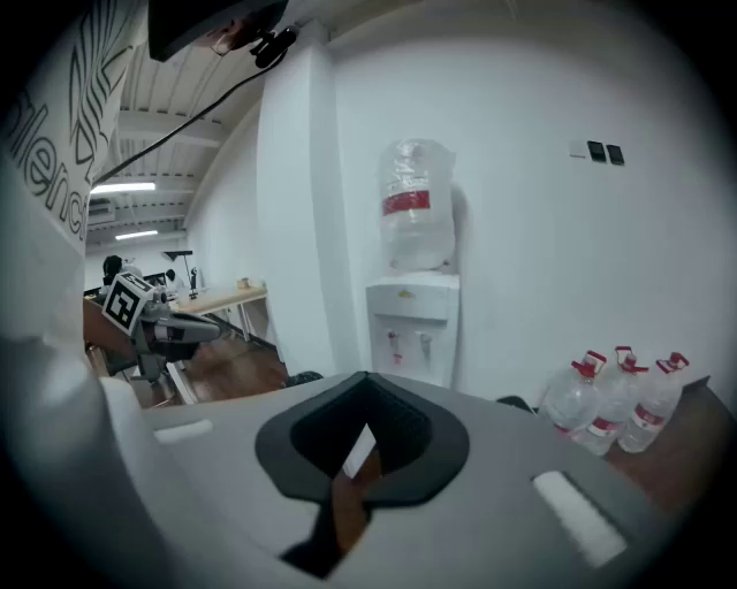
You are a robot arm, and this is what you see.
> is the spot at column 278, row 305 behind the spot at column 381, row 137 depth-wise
Yes
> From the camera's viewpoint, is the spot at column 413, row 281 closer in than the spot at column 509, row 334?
Yes
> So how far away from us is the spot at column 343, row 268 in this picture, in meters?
0.951 m
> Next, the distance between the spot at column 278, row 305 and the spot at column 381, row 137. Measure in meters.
1.182 m
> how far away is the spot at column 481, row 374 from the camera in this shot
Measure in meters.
0.752 m
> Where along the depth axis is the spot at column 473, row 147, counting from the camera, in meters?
0.542 m
